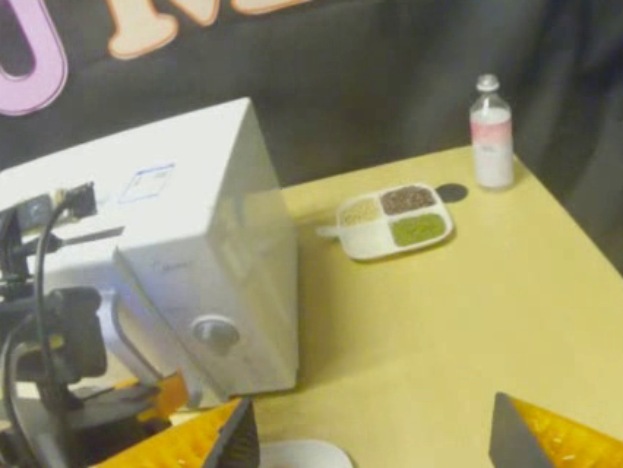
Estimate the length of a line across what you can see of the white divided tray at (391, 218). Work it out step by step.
Physical size ≈ 16.9 cm
Edges: (336, 234), (447, 209)
Size in the image = √((447 − 336)² + (234 − 209)²) = 114 px
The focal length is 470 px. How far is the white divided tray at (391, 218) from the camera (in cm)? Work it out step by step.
Depth = focal length × physical size / size in the image = 470 × 16.9 / 114 = 69.7 cm
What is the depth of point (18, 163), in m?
0.707
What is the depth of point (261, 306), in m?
0.410
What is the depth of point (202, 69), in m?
0.683
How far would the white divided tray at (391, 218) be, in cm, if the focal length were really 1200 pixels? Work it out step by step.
Depth = focal length × physical size / size in the image = 1200 × 16.9 / 114 = 177.9 cm
